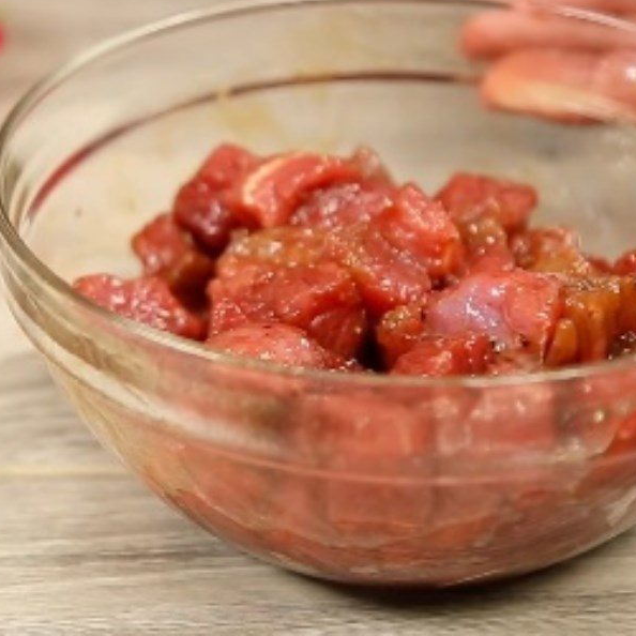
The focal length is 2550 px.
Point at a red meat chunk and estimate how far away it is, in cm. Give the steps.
Pixel: (292, 303)
Opposite edges: (209, 291), (363, 313)
Apparent span = √((363 − 209)² + (313 − 291)²) = 156 px
True span ≈ 3.2 cm
Depth = focal length × true span ÷ apparent span = 2550 × 3.2 ÷ 156 = 52.3 cm
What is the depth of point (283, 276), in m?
0.533
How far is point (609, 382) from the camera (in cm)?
46.3
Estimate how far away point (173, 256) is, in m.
0.580
